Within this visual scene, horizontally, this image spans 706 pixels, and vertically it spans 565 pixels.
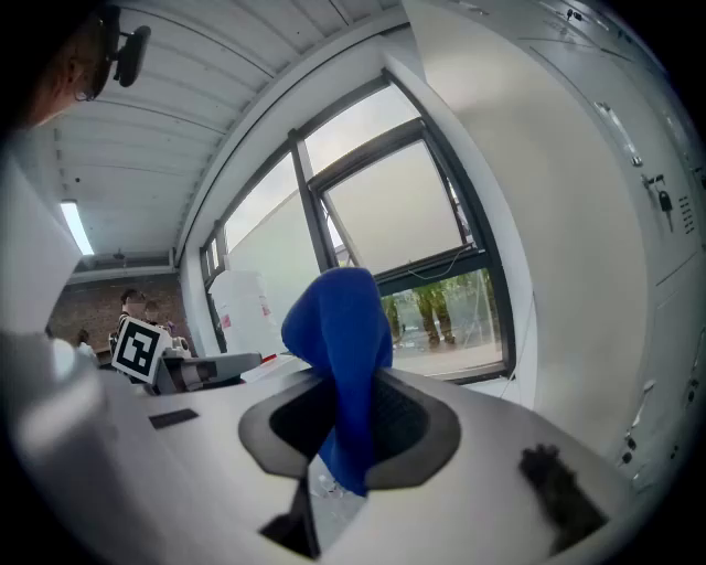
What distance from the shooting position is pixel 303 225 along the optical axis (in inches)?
46.47

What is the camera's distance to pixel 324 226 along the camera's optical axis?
3.603ft

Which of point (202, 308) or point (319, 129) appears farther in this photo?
point (202, 308)

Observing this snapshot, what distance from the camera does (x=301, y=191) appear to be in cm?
107.7

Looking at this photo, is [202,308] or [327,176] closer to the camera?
[327,176]

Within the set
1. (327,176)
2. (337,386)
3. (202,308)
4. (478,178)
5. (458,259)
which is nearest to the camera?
(337,386)

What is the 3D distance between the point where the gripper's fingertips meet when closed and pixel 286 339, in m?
0.044

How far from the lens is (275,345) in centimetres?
76.4

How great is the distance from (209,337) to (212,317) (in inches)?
13.54

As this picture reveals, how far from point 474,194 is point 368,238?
63.6 cm

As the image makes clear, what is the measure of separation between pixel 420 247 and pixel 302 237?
837 mm

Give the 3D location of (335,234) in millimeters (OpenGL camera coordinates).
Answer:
(-132, 340, -1116)

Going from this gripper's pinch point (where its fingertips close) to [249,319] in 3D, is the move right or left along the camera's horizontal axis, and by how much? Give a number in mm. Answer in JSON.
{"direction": "left", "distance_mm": 492}

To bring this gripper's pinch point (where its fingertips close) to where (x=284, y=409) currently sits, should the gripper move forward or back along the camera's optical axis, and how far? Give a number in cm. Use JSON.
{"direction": "back", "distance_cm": 4.9}

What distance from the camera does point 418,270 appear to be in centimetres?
83.4

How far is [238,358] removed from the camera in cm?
19.5

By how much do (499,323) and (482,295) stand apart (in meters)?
0.186

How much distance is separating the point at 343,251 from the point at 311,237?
9.27 inches

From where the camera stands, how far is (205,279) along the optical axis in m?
2.361

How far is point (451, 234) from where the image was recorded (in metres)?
0.811

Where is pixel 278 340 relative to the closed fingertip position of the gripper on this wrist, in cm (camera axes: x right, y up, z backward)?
(-38.8, -24.0, -68.6)

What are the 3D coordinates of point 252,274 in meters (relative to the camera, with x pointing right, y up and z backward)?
(-0.530, 0.049, -0.778)

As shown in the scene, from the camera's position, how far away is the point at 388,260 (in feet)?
3.255

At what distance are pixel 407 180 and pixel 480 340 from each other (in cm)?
105.9

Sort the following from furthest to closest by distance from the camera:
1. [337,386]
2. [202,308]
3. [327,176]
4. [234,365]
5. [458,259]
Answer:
1. [202,308]
2. [327,176]
3. [458,259]
4. [234,365]
5. [337,386]

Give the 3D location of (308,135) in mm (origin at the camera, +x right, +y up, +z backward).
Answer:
(-383, 1219, -1071)
